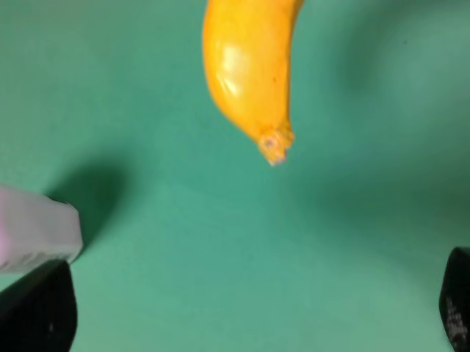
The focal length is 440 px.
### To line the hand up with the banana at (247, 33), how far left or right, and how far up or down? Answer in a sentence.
Lining the jaws up with the banana requires a translation of 0.001 meters to the left and 0.063 meters up.

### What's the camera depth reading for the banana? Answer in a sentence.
The camera is separated from the banana by 0.142 meters.

